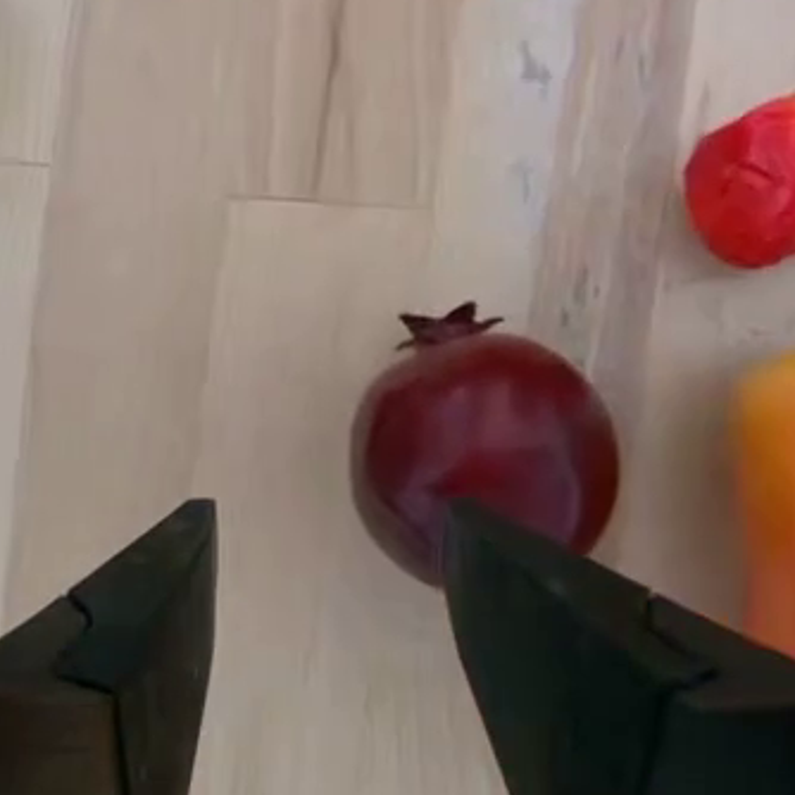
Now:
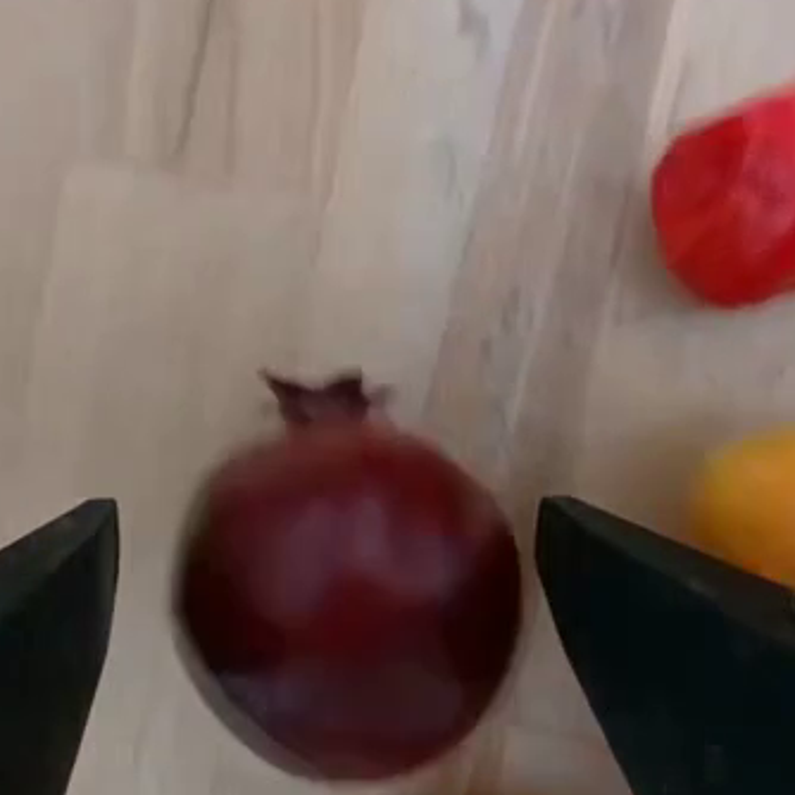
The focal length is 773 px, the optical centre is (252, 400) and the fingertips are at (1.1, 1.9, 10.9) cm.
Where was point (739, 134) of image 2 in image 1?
[743, 139]
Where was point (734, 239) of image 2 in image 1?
[747, 216]
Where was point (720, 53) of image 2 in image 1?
[731, 78]
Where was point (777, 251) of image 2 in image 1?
[780, 221]
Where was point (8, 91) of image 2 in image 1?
[178, 152]
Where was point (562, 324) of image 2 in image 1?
[624, 295]
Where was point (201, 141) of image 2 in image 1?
[329, 179]
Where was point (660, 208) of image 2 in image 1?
[692, 199]
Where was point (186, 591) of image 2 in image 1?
[367, 465]
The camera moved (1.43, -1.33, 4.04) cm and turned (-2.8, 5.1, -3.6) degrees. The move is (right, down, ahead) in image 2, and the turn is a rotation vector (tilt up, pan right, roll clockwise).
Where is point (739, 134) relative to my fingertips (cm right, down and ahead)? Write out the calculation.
Match in image 1: (743, 139)
Lens distortion: small
Corrected for the turn = (743, 139) rotated by (2.8, -5.1, 3.6) degrees = (674, 139)
Shift in x = 674 - 739 = -65 px
Pixels from centre = 674 - 252 = 422 px
Depth = (focal length · move right - pixels from centre · move ahead) / shift = (773 · 1.43 - 422 · 4.04) / (-65) = (1105.39 - 1704.88) / (-65) = -599.49 / (-65) = 9.2 cm
Right of the camera = (x - centre x) · depth / focal length = (739 - 252) · 9.2 / 773 = 5.8 cm
Down from the camera = (y - centre y) · depth / focal length = (134 - 400) · 9.2 / 773 = -3.2 cm
Offset = (right, down, depth) - fingertips = (5.8, -3.2, 9.2) - (1.1, 1.9, 10.9) = (4.7, -5.1, -1.7) cm
Would closing now pinch that exact spot? no
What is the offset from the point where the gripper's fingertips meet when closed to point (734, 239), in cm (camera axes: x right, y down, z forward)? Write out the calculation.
Match in image 1: (747, 216)
Lens distortion: small
Corrected for the turn = (747, 216) rotated by (2.8, -5.1, 3.6) degrees = (671, 214)
Shift in x = 671 - 734 = -63 px
Pixels from centre = 671 - 252 = 419 px
Depth = (focal length · move right - pixels from centre · move ahead) / shift = (773 · 1.43 - 419 · 4.04) / (-63) = (1105.39 - 1692.76) / (-63) = -587.37 / (-63) = 9.3 cm
Right of the camera = (x - centre x) · depth / focal length = (734 - 252) · 9.3 / 773 = 5.8 cm
Down from the camera = (y - centre y) · depth / focal length = (239 - 400) · 9.3 / 773 = -1.9 cm
Offset = (right, down, depth) - fingertips = (5.8, -1.9, 9.3) - (1.1, 1.9, 10.9) = (4.7, -3.8, -1.6) cm
Would closing now pinch that exact spot? no
